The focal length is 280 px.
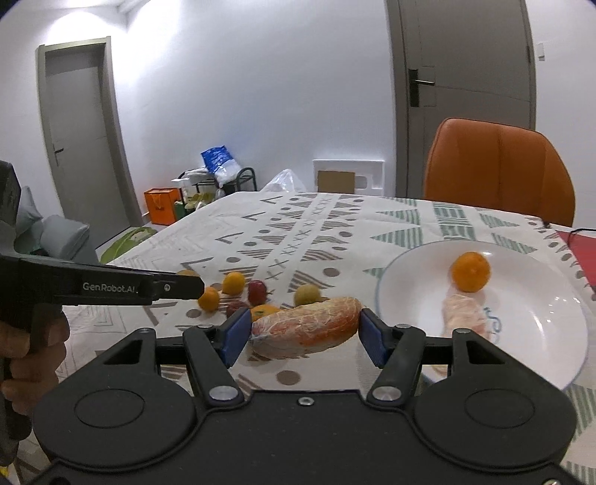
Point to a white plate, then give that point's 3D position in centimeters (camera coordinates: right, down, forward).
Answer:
(529, 306), at (22.4, 6.0, 20.7)

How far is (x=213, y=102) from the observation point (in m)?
1.819

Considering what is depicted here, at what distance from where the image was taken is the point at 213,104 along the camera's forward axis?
1824 mm

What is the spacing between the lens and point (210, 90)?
1.773 m

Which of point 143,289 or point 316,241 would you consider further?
point 316,241

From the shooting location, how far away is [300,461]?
38 mm

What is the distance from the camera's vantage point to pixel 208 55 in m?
1.627

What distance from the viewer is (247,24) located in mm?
1430

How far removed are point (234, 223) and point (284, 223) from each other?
8.8 centimetres

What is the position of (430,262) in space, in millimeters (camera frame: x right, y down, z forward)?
(129, 17, 269)

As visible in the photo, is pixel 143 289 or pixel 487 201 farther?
pixel 487 201

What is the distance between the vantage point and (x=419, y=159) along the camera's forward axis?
151.0 cm

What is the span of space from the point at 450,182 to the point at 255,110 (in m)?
1.552

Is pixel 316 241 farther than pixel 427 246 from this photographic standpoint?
Yes

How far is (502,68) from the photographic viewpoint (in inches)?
40.56

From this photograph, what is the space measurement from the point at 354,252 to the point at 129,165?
277.2cm

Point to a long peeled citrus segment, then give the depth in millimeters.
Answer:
(304, 326), 125 millimeters

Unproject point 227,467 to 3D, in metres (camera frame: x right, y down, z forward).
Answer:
(-0.013, 0.038, 0.035)

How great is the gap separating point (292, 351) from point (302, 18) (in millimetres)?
1897
